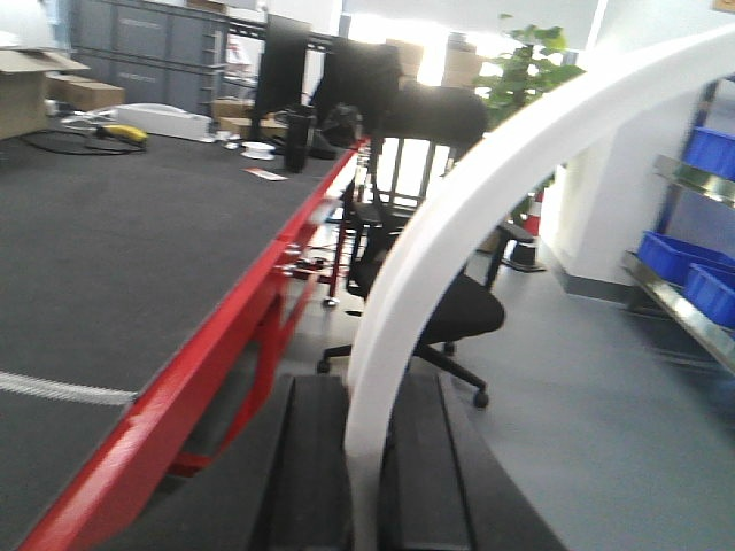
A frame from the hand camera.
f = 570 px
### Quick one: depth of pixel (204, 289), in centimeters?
92.6 cm

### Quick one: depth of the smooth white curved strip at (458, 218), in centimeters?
8.8 cm

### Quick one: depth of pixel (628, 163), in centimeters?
273.6 cm

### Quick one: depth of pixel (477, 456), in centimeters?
8.8 cm

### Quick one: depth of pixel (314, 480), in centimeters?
8.4 cm

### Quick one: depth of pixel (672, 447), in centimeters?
190.5 cm

